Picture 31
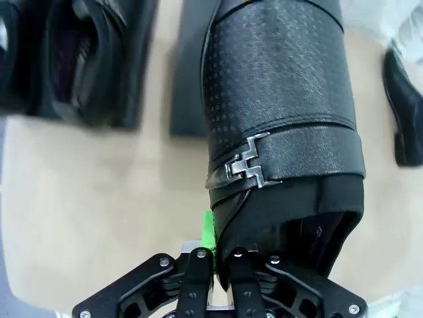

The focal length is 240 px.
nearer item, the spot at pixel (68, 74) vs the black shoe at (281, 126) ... black shoe at (281, 126)
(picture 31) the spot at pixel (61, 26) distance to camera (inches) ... 7.1
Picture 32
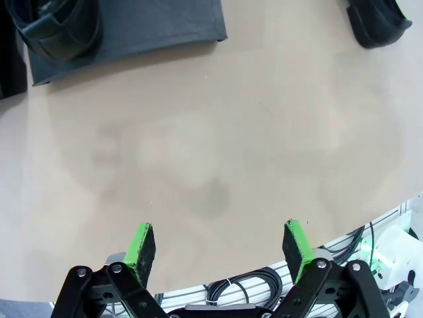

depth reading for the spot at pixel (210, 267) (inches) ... 12.3
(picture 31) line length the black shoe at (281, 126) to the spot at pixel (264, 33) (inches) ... 1.8
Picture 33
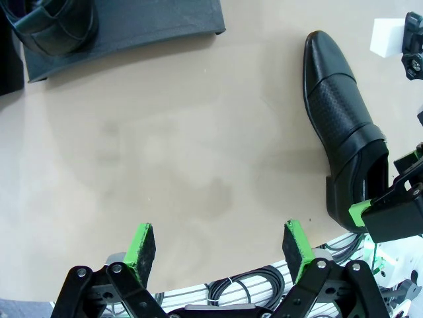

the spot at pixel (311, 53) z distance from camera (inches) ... 10.4
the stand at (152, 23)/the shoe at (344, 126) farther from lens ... shoe
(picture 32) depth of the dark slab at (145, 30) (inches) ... 8.1
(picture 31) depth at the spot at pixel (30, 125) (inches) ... 12.2
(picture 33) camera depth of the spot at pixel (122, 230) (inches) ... 11.2
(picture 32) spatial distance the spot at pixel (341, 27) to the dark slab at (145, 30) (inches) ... 12.0
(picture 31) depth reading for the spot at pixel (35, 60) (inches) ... 8.7
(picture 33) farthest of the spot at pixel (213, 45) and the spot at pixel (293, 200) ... spot at pixel (293, 200)
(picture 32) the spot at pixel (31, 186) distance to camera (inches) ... 10.3
